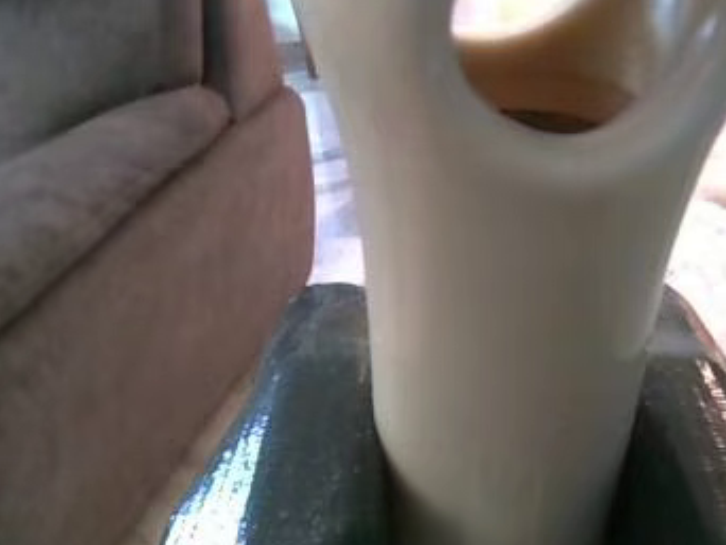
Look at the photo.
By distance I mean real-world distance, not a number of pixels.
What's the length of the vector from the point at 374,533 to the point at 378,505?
0.1in

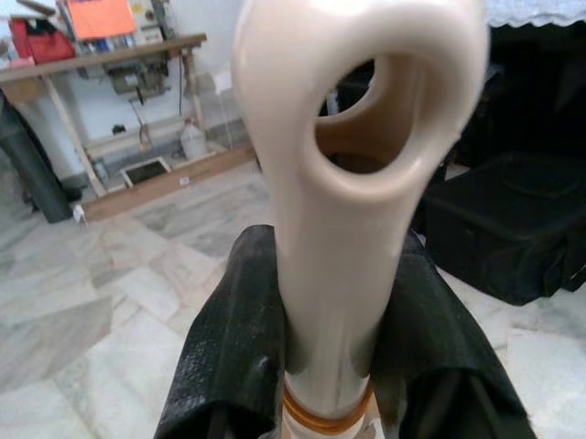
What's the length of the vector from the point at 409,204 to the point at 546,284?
46.0in

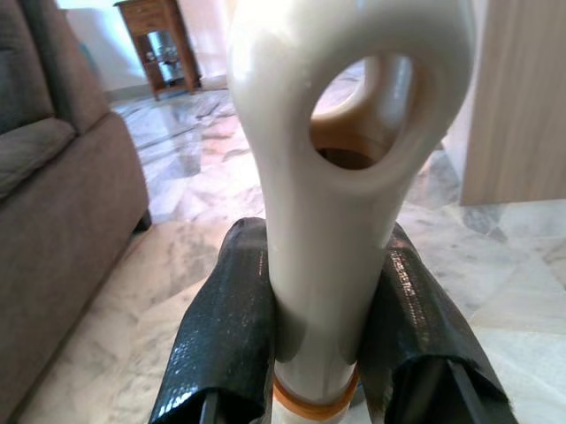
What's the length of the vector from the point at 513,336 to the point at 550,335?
3.1in

